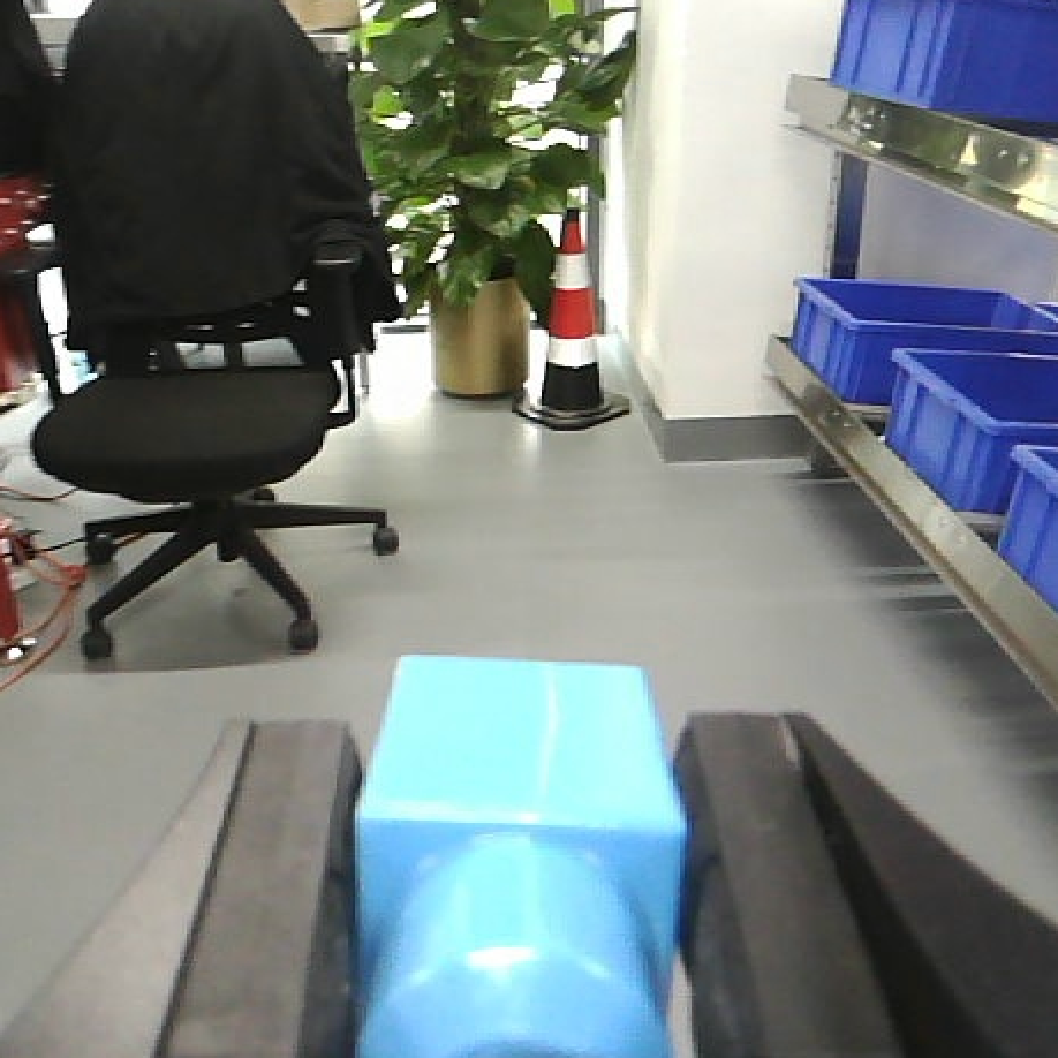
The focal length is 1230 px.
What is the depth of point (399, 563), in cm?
247.7
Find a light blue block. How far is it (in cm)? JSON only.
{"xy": [519, 805], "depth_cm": 9.9}
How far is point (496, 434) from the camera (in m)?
3.088
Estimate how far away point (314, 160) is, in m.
2.262
